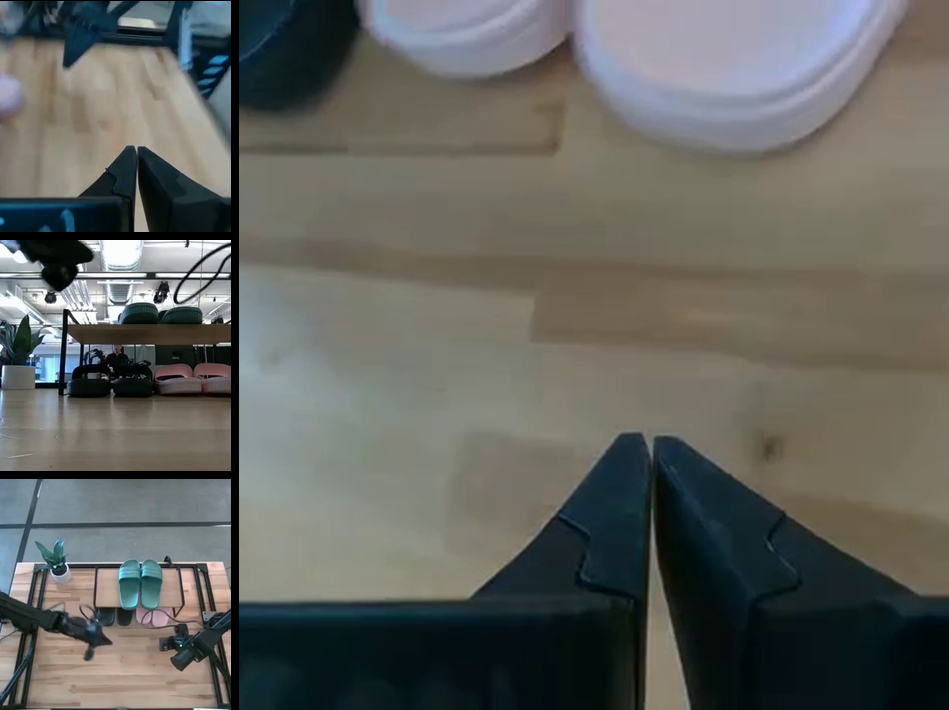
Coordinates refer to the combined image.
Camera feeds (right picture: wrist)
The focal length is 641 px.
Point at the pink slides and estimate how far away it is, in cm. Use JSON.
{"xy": [646, 48], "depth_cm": 15.7}
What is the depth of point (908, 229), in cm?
15.8
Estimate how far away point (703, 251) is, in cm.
17.8
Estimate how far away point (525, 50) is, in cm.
18.6
